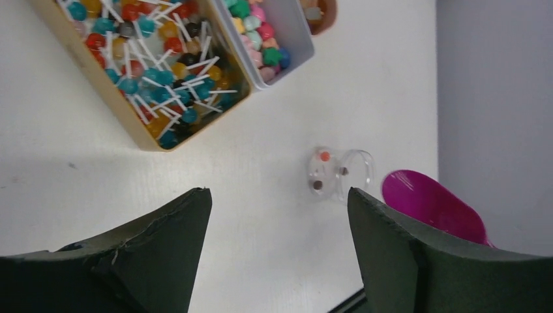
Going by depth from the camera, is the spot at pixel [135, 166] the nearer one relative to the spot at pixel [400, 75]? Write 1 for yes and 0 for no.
1
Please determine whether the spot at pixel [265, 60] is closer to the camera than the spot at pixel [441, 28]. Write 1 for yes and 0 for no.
1
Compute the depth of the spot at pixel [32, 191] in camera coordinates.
8.4 inches.
